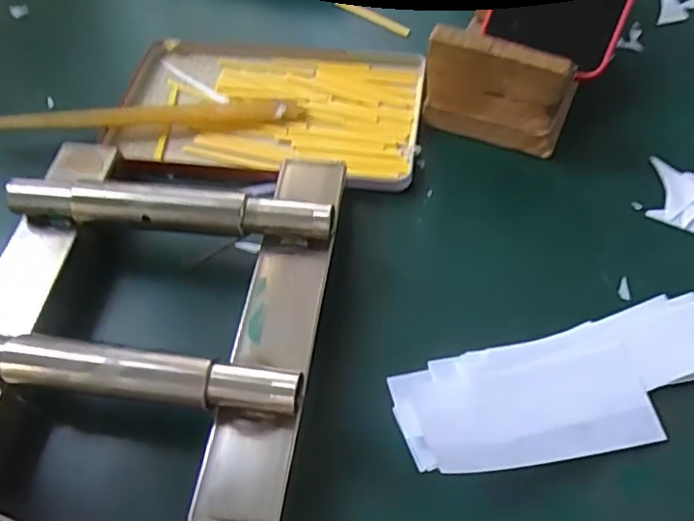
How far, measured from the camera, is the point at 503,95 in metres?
0.343

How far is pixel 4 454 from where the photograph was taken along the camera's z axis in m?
0.284

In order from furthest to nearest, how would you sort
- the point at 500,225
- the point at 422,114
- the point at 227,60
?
the point at 227,60
the point at 422,114
the point at 500,225

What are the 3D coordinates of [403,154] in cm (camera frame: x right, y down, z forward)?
(3.5, -6.6, 37.5)

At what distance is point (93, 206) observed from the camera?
314 mm

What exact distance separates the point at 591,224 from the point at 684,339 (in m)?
0.082

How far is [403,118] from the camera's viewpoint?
0.393 meters

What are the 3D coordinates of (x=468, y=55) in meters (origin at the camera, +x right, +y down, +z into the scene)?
(0.068, -0.114, 0.333)

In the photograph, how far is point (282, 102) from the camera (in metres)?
0.398

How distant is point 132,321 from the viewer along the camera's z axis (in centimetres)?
33.9

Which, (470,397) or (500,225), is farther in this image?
(500,225)

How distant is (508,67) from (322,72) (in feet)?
0.474

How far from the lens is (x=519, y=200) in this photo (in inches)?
13.95

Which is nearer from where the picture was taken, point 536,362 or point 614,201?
point 536,362

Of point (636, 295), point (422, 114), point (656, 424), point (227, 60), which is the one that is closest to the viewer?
point (656, 424)

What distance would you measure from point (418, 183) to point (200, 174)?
0.138 meters

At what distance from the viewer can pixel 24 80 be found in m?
0.514

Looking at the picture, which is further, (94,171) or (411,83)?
(411,83)

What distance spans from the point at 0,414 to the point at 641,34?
458mm

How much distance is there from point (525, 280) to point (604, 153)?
0.339ft

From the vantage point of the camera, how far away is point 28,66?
1.682 feet

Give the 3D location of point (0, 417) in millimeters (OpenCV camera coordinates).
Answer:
(-164, 74, 284)

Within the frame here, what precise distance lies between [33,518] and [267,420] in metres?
0.123
